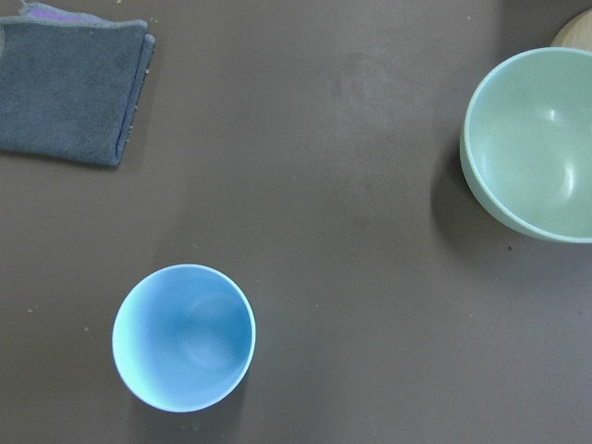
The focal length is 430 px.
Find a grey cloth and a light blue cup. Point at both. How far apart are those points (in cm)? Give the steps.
Grey cloth: pixel (72, 68), depth ≈ 34.8 cm
Light blue cup: pixel (183, 328), depth ≈ 30.6 cm
Difference in the image plane ≈ 22.6 cm
Depth difference = 34.8 - 30.6 = 4.2 cm
Straight-line distance = √(difference in the image plane² + depth difference²) = √(22.6² + 4.2²) = 23.0 cm
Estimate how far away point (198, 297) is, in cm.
30.6
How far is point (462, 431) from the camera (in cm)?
29.1
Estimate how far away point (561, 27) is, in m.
0.354
